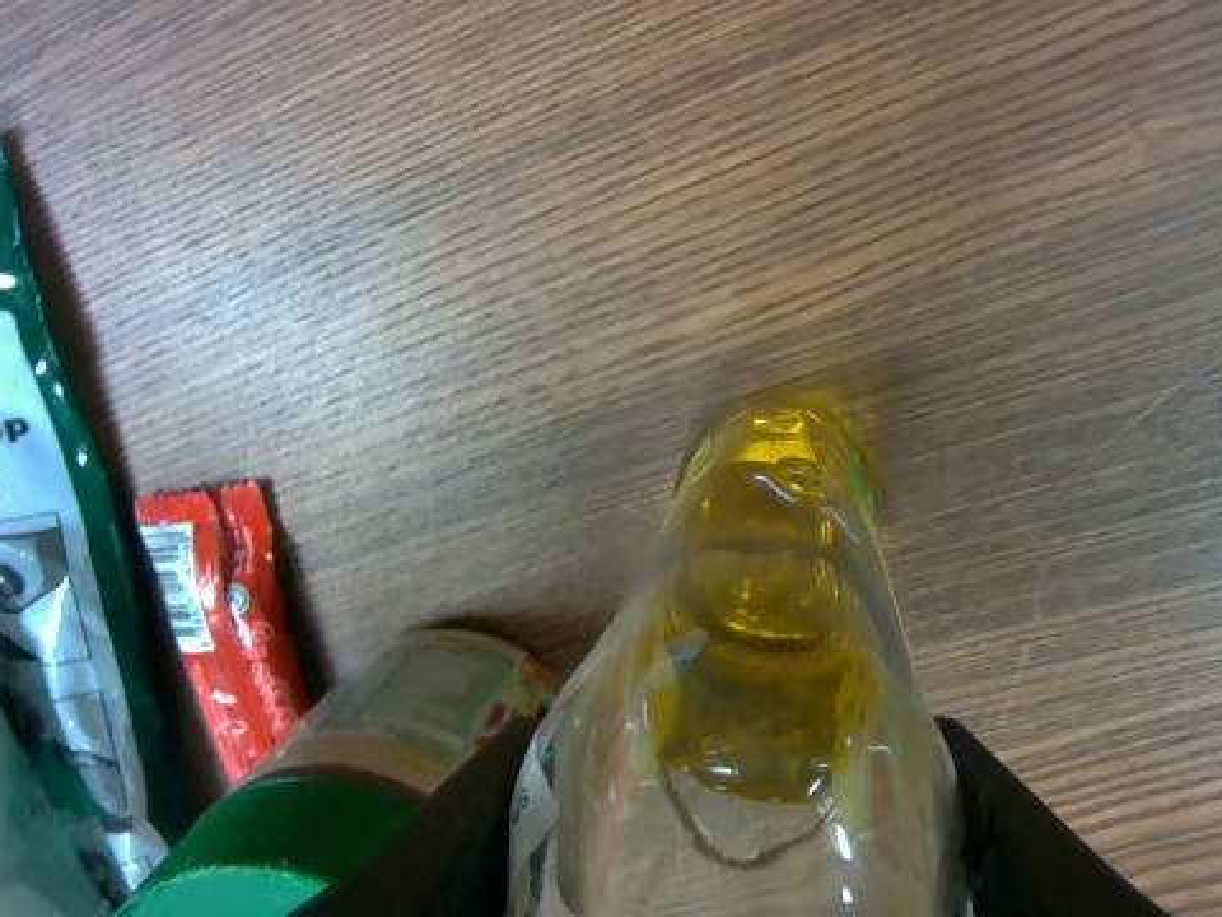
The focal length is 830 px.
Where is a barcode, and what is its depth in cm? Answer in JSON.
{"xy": [166, 538], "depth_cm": 20.1}
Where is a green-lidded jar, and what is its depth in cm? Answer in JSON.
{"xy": [408, 717], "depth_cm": 16.6}
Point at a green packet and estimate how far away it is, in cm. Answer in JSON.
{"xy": [29, 559], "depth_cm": 19.8}
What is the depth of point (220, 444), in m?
0.201
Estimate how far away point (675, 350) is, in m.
0.186
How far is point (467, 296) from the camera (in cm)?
18.6
